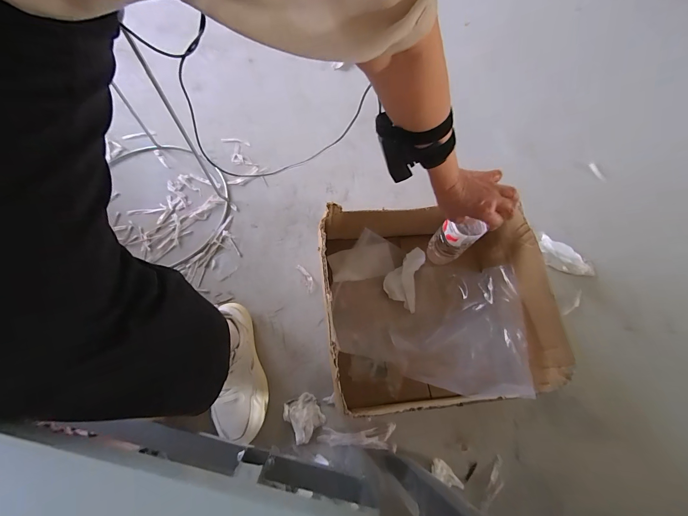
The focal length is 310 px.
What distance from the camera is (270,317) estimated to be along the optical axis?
2.133 ft

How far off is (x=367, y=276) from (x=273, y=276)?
209 mm

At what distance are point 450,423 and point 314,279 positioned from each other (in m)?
0.398

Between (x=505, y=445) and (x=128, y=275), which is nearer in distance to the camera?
(x=128, y=275)

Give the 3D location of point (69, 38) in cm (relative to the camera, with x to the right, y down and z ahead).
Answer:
(-19.5, -15.6, 21.7)

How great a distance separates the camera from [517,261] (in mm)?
610

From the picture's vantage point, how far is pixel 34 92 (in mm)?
203

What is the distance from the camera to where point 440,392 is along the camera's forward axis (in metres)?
0.591

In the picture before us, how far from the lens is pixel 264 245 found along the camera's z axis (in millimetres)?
711

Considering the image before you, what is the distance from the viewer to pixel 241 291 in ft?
2.171

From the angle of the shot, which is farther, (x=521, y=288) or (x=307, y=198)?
(x=307, y=198)

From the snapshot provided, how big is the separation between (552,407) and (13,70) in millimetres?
876

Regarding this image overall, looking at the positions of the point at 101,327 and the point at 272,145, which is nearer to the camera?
the point at 101,327

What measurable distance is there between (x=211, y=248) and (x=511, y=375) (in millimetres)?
656

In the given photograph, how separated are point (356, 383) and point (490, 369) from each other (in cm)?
24.5

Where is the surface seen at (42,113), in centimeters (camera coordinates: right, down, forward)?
(-20.2, -9.7, 20.5)

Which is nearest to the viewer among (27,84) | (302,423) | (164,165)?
(27,84)

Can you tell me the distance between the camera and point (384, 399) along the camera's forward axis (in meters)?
0.567

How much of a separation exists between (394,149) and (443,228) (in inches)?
9.43

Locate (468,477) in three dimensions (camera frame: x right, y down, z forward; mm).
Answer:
(224, 395, 552)

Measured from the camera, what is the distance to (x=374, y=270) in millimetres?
679

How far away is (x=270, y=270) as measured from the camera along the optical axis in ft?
2.263

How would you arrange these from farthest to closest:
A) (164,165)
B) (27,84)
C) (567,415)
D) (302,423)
1. (164,165)
2. (567,415)
3. (302,423)
4. (27,84)
